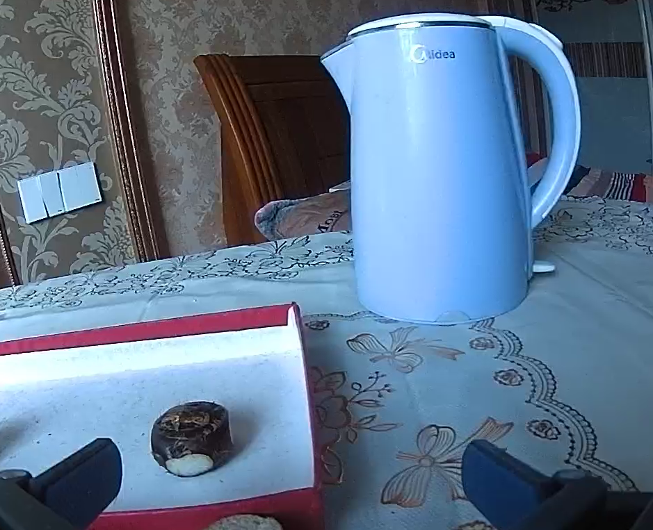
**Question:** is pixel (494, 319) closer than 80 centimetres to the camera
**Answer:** Yes.

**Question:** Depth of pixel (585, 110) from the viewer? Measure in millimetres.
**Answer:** Around 3162 millimetres.

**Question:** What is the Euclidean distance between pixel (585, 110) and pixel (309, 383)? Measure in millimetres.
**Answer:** Around 3593 millimetres.

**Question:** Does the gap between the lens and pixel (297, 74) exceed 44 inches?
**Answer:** Yes.

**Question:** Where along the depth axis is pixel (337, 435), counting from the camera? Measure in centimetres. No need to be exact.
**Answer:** Around 27 centimetres.

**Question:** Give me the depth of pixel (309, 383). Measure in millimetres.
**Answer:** Around 277 millimetres.

